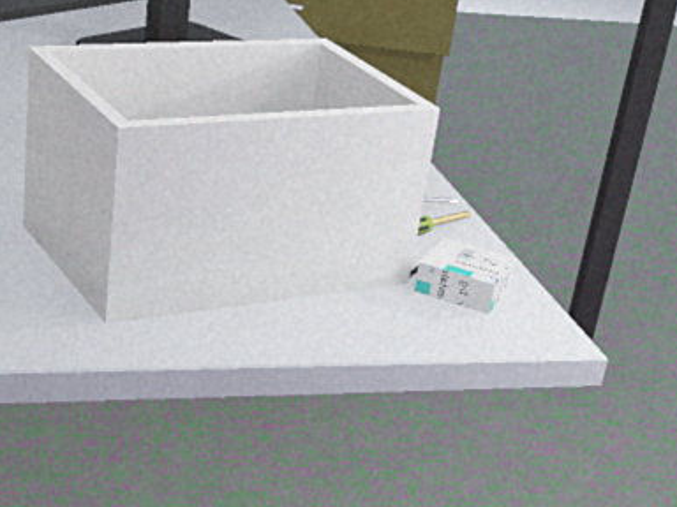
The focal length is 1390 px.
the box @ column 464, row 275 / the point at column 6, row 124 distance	0.57 meters
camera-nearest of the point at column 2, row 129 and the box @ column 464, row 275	The box @ column 464, row 275
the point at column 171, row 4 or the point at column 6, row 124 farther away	The point at column 171, row 4
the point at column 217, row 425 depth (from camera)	2.81 meters
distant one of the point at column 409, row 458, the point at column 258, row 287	The point at column 409, row 458
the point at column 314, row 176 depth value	1.19 meters
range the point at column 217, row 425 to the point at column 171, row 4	1.19 meters
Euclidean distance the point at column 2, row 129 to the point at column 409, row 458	1.48 meters
